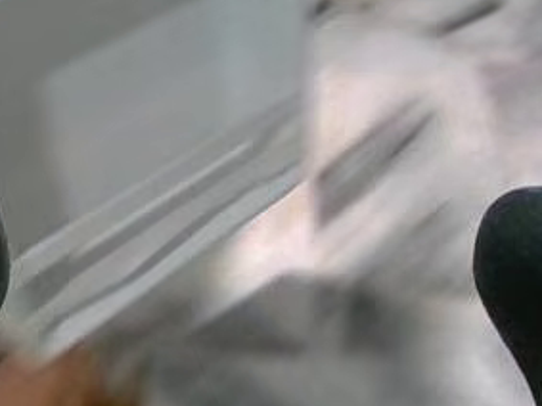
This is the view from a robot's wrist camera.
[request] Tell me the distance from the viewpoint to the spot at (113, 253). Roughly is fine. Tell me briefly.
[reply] Looks like 72 cm.
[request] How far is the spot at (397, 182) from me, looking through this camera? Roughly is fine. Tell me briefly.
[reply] 125 cm or so.
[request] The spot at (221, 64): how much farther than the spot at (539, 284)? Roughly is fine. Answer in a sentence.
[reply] The spot at (221, 64) is farther by 64 cm.
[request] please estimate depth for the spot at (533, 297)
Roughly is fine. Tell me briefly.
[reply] Approximately 10 cm.
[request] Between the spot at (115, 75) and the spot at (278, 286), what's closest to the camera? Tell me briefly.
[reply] Closer: the spot at (115, 75)
